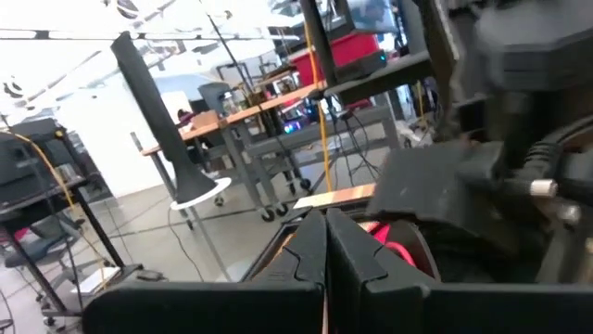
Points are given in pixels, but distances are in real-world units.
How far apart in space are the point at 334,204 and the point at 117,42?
63.27 inches

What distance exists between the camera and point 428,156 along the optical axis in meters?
0.12

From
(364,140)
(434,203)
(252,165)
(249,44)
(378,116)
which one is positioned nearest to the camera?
(434,203)

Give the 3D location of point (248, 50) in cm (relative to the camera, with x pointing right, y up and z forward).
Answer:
(-86.8, 206.7, 518.5)

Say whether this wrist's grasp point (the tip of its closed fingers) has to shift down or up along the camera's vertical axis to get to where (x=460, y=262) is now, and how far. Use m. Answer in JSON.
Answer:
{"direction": "down", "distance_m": 0.021}

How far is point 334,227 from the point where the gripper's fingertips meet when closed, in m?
0.02

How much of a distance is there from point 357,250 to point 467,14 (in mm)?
254

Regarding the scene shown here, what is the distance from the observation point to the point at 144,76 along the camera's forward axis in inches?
65.44

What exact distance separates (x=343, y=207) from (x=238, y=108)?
2.01 m

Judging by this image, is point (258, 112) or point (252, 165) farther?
point (252, 165)

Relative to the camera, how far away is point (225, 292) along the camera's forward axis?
1.34 inches

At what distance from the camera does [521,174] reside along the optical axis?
0.10m

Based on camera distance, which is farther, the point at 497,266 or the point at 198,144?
the point at 198,144

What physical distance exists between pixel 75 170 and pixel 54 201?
25.5cm

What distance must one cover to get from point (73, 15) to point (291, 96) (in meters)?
3.57

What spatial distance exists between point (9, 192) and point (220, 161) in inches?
71.92

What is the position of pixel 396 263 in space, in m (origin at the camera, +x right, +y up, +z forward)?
(0.021, -0.020, 0.065)

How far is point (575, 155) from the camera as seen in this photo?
0.13 metres

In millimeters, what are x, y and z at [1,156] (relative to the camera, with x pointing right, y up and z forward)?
(-1926, 88, 1924)

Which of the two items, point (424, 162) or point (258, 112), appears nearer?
point (424, 162)

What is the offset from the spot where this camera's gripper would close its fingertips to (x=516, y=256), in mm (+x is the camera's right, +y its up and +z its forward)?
(75, -15, 7)

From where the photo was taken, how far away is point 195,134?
2480 millimetres

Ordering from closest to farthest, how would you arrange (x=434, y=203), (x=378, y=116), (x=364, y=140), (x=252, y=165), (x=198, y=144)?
(x=434, y=203)
(x=378, y=116)
(x=364, y=140)
(x=252, y=165)
(x=198, y=144)

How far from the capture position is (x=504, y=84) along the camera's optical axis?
0.13m

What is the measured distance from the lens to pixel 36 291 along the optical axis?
292.6cm

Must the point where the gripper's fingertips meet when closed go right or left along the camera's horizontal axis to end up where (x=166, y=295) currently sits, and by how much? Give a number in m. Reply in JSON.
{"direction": "left", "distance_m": 0.025}

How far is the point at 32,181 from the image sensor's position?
203.1cm
